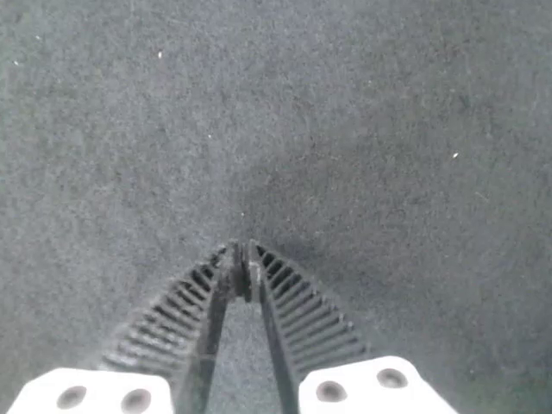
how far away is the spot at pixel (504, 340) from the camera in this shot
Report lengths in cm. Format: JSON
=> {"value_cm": 13.0}
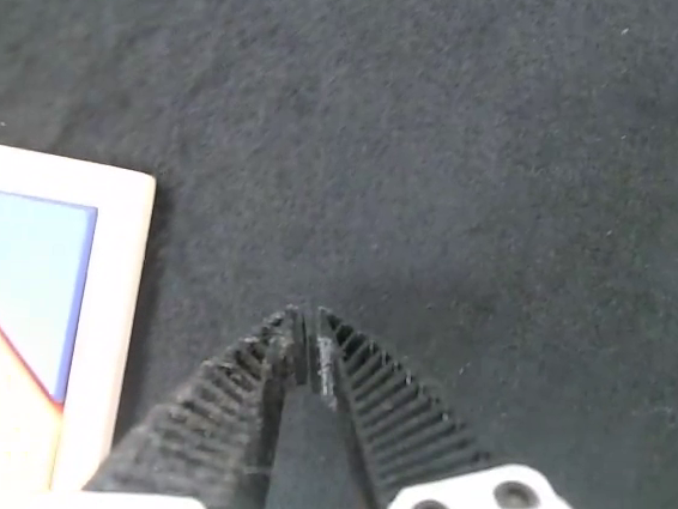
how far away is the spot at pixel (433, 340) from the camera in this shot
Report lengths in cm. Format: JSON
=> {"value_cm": 15.5}
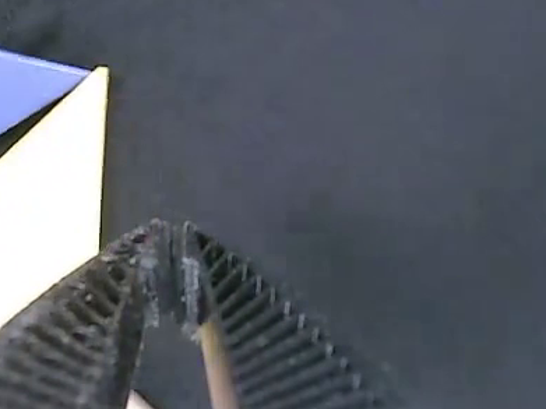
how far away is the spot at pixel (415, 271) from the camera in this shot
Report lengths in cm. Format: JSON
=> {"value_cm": 24.7}
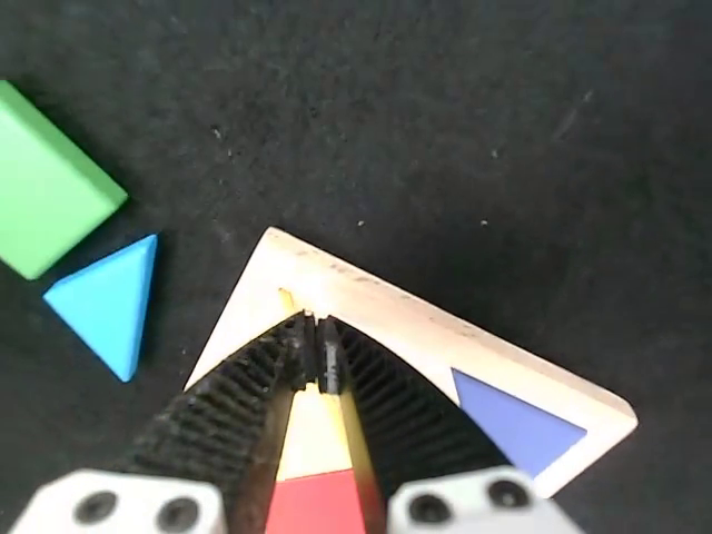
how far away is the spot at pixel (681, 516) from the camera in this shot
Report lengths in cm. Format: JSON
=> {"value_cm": 19.2}
